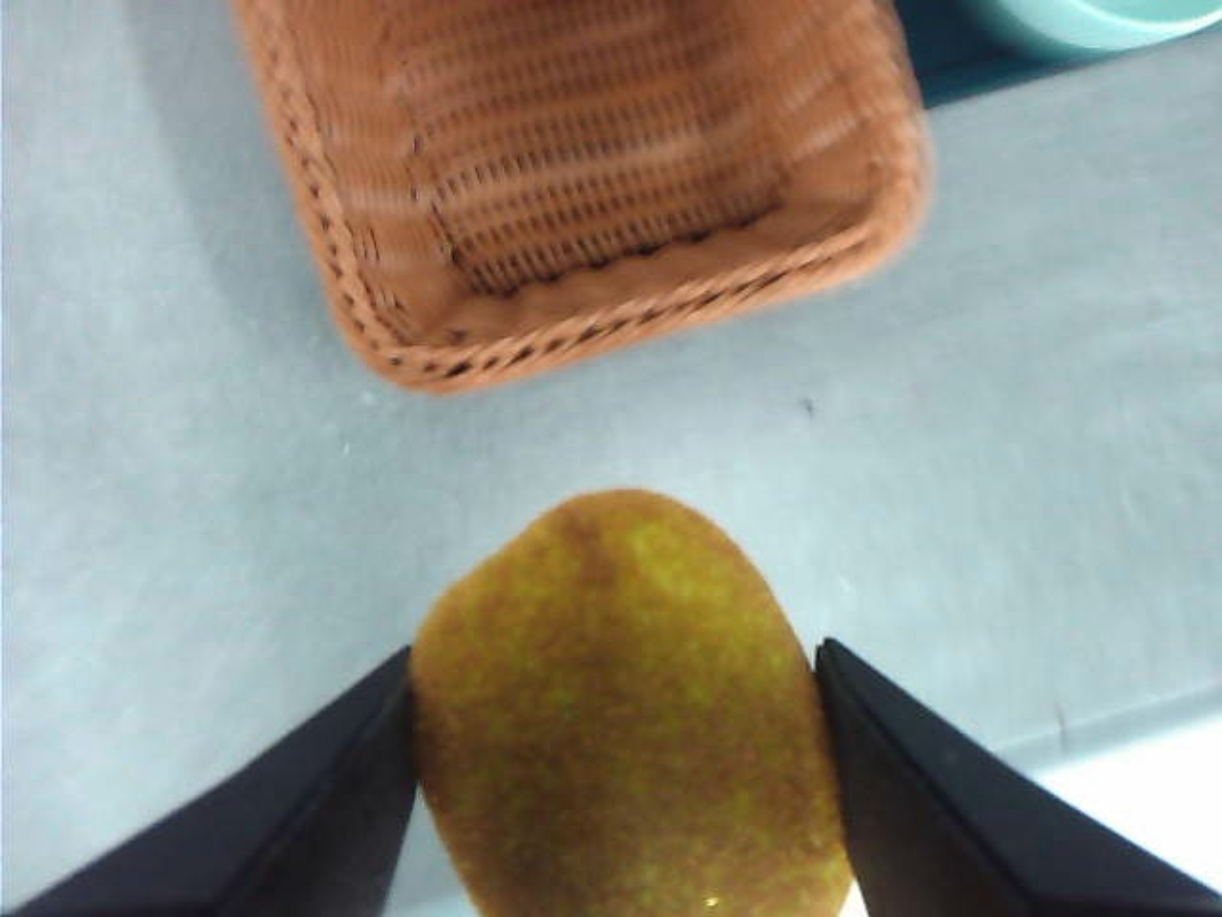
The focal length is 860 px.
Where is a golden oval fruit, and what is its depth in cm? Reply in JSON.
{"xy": [631, 717], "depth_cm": 10.2}
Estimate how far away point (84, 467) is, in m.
0.340
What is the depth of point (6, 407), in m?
0.340
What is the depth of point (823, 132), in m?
0.299
